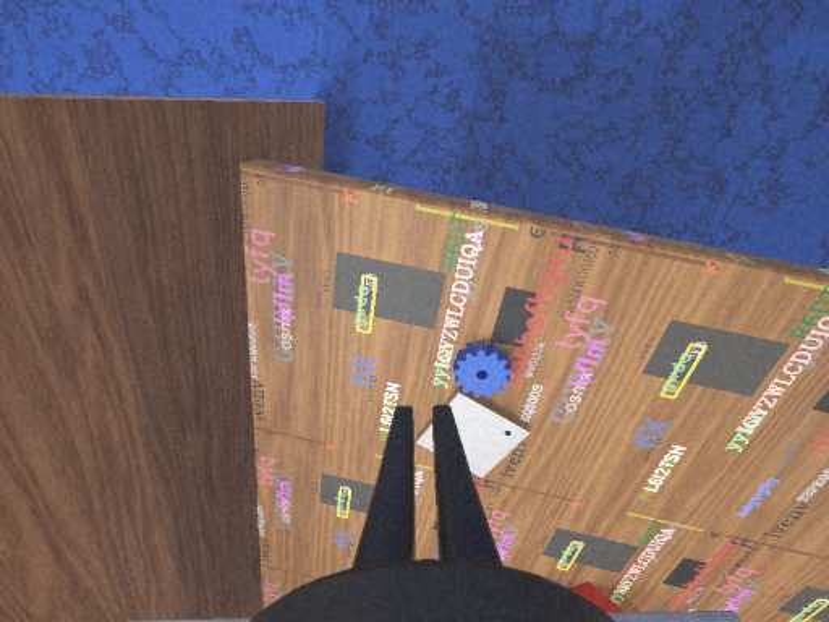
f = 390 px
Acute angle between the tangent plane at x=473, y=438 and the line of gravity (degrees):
90
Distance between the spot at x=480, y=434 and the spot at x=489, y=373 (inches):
3
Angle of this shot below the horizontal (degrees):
61
